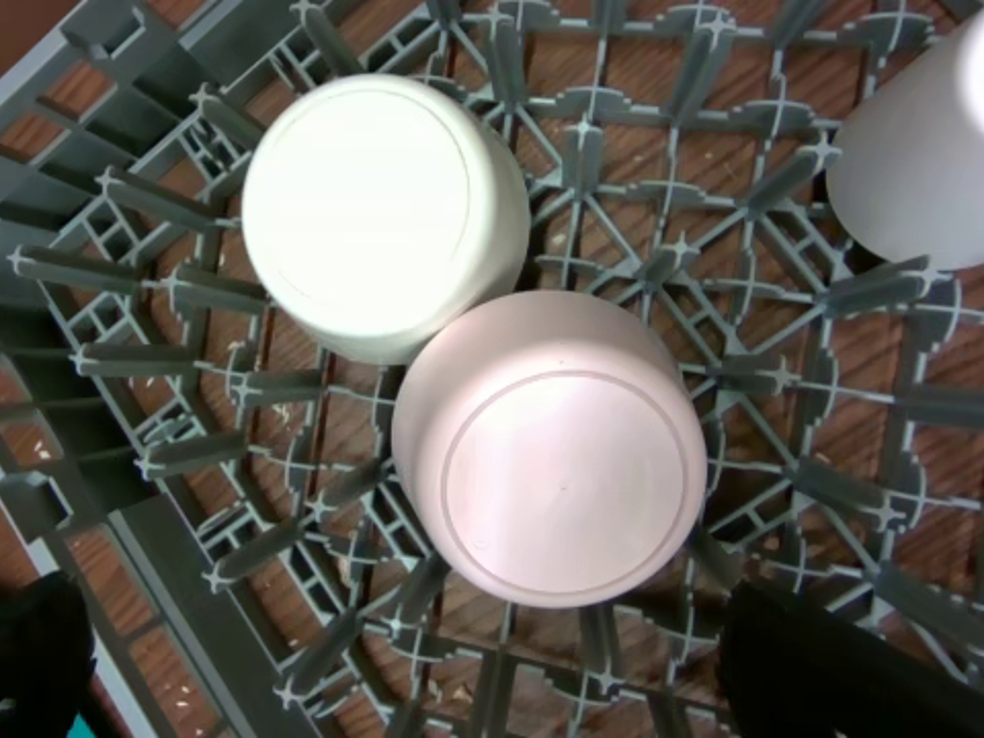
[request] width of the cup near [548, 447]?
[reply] about 3.9 inches
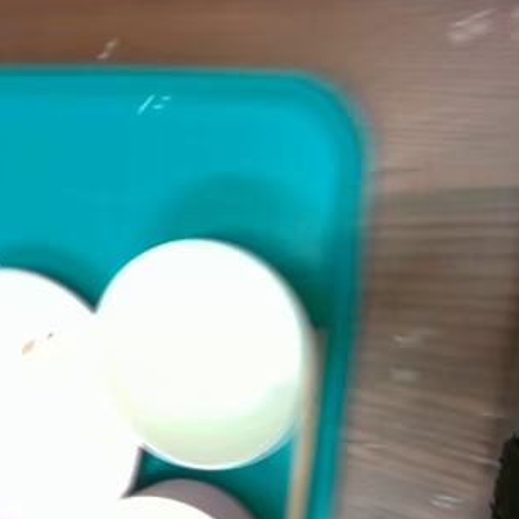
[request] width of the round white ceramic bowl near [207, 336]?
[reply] about 4.5 inches
